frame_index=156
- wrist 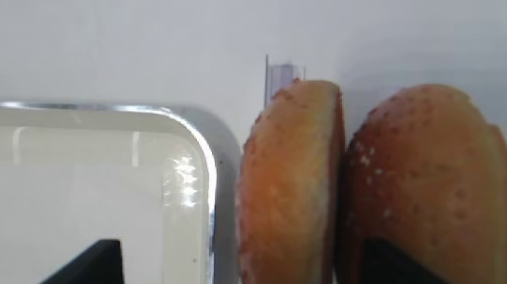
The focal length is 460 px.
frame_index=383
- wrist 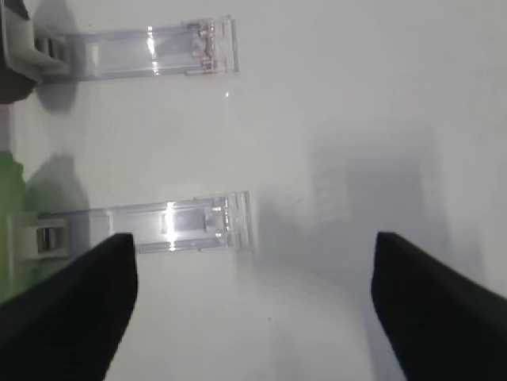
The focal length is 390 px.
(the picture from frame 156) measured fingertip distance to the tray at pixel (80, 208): 131 mm
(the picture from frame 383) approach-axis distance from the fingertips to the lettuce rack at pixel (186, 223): 139 mm
